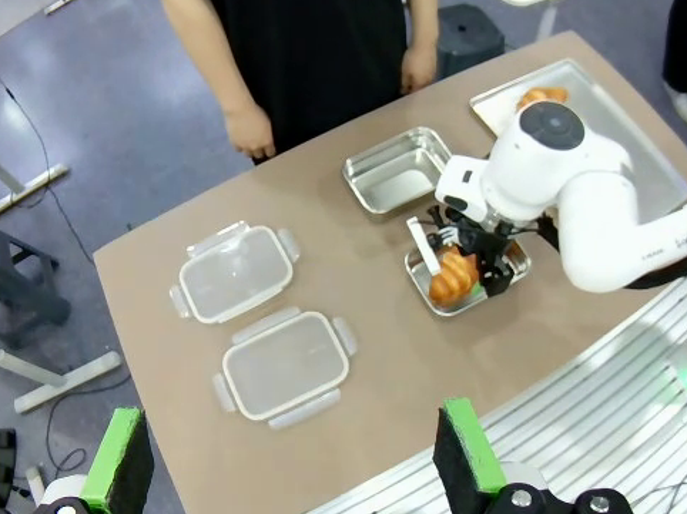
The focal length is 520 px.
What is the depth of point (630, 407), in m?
0.817
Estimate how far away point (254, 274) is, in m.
0.885
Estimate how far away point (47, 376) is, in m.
1.679
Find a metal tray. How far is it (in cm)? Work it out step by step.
Location: (398, 172)
Opposite edges: (355, 195), (445, 145)
Apparent size = sqrt((445 - 355)**2 + (195 - 145)**2) = 103 px
Physical size ~ 18.8 cm
Distance = focal length * physical size / apparent size = 520 * 18.8 / 103 = 94.9 cm
